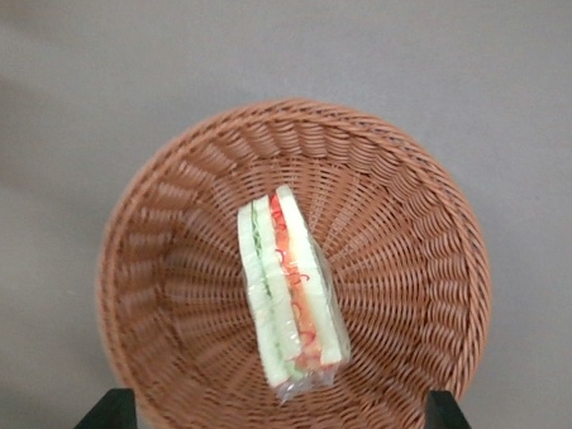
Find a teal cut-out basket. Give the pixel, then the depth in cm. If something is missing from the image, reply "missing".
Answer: missing
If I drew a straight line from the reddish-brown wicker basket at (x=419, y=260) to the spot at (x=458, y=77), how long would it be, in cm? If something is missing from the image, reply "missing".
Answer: It's about 15.1cm.
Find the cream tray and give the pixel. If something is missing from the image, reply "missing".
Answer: missing
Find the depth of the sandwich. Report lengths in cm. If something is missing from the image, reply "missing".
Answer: It's about 31.2cm away.
